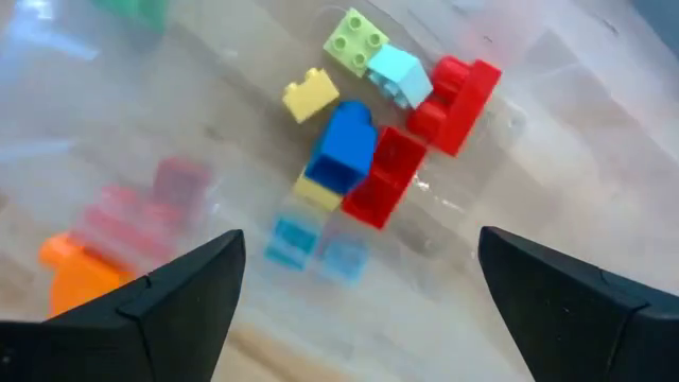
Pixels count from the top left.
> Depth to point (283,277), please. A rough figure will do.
27 centimetres
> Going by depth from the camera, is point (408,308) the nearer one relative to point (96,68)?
nope
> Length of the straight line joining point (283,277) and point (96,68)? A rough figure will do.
20 centimetres
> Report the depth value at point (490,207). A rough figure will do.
28 centimetres
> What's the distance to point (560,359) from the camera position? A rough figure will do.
7 centimetres
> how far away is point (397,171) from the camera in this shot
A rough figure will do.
23 centimetres
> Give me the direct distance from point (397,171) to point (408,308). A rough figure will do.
13 centimetres
